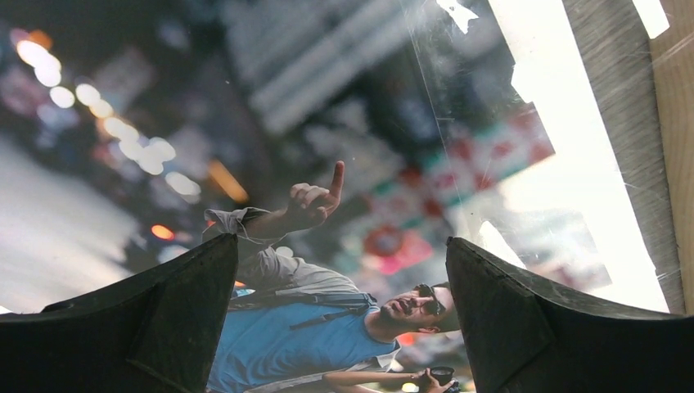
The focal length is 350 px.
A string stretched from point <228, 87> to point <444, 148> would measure 7.8 centimetres.
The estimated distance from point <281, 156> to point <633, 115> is 12.4 centimetres.
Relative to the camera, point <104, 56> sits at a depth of 11.4 centimetres.
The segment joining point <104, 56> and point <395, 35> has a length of 9.4 centimetres.
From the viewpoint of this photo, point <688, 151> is 12.0 centimetres away.
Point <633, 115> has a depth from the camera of 11.9 centimetres.
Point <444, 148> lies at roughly 12.8 centimetres from the camera.
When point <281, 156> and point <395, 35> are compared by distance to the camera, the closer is point <395, 35>.
